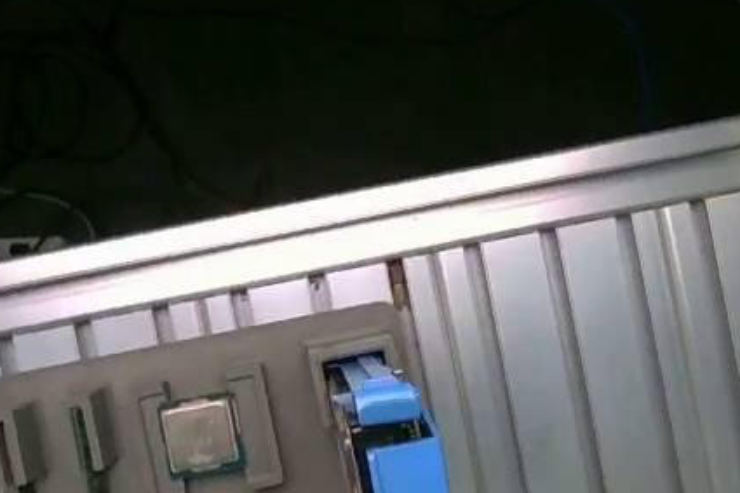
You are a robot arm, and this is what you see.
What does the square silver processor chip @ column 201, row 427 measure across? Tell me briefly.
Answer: The square silver processor chip @ column 201, row 427: about 3.4 cm.
